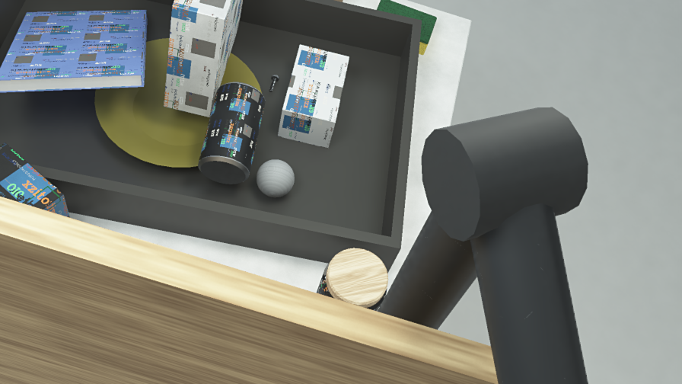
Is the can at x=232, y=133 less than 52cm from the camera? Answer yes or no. no
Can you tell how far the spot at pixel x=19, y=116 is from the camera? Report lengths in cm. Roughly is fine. 97
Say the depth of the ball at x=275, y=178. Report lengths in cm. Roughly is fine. 94
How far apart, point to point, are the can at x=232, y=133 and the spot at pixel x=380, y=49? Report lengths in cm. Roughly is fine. 34
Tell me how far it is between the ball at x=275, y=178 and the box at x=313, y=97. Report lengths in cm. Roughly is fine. 14
